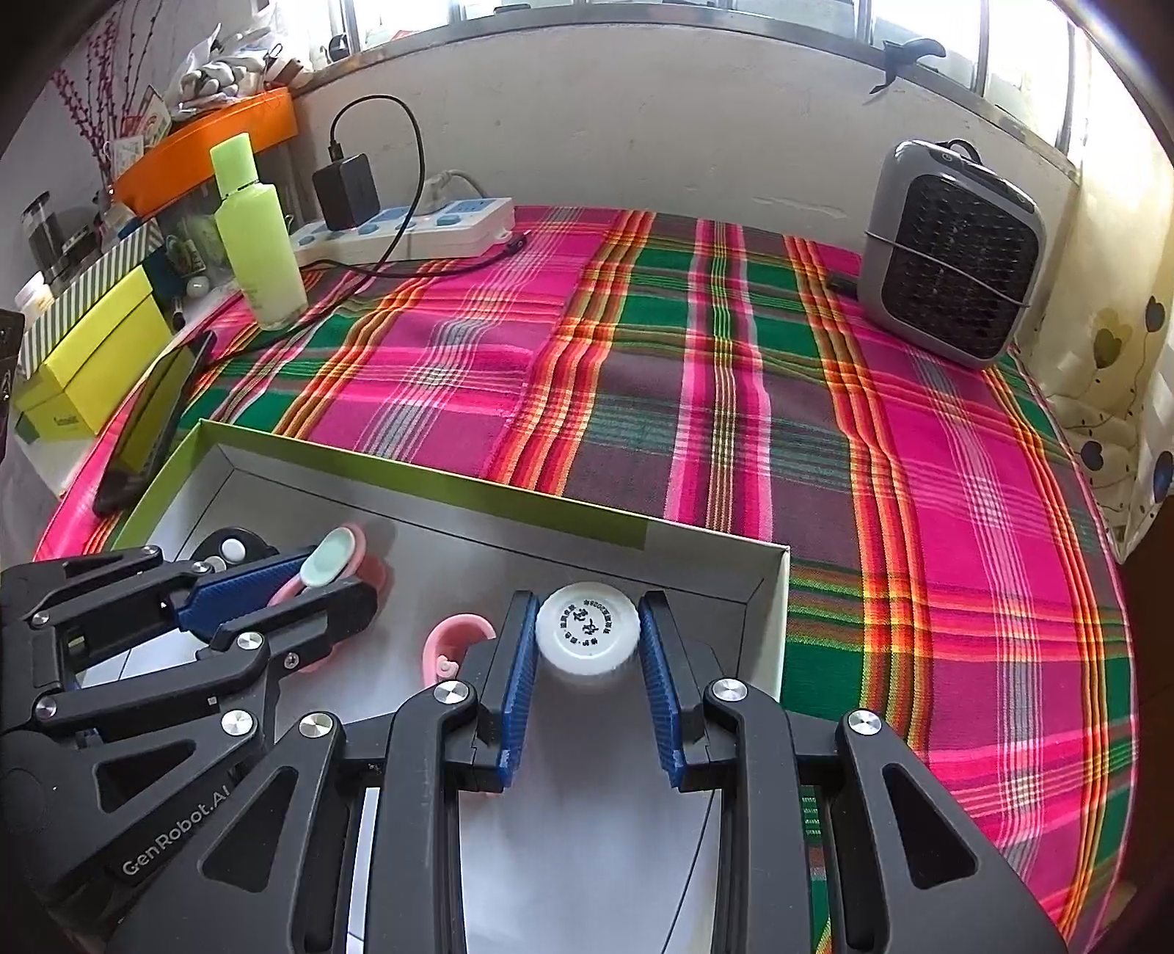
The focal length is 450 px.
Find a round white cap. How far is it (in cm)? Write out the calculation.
Position in the image: (588, 627)
Opposite edges: (551, 665), (622, 594)
Span in the image = √((622 − 551)² + (665 − 594)²) = 100 px
Actual span ≈ 2.6 cm
Distance = focal length × actual span / span in the image = 450 × 2.6 / 100 = 11.7 cm
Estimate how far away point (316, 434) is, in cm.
18.8
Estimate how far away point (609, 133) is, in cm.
35.1
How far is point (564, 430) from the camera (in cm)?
18.2
